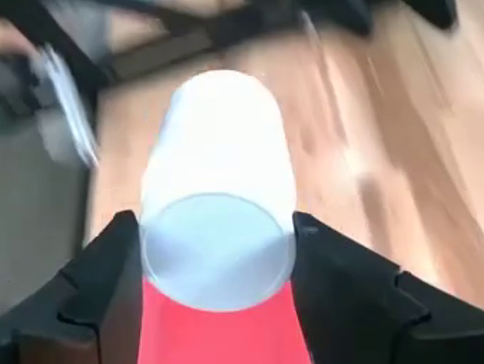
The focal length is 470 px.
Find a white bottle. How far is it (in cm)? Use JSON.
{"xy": [219, 198], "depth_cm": 9.6}
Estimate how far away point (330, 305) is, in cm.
8.1
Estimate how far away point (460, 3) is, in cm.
49.6
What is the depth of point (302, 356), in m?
0.395
